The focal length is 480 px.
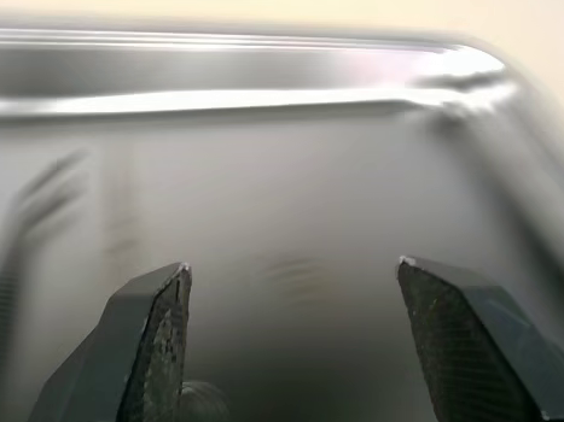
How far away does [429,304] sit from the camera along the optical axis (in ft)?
0.287

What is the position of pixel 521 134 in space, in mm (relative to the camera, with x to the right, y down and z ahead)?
(124, -40, 253)

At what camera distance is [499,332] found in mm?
67

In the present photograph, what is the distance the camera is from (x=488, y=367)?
0.067 m

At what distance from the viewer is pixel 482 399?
6.8 cm

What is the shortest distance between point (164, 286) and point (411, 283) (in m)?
0.049

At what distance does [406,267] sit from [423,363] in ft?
0.063

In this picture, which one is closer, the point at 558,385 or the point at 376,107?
the point at 558,385

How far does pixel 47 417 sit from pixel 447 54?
270 millimetres

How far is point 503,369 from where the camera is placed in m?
0.064

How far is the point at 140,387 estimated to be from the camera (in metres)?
0.062

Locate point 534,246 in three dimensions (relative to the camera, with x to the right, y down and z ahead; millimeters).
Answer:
(118, 17, 227)

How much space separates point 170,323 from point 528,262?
0.626 ft

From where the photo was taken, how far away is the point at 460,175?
0.797ft

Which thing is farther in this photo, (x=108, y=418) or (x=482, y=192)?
(x=482, y=192)

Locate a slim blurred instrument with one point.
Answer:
(4, 289)

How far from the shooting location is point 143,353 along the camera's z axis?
64 mm
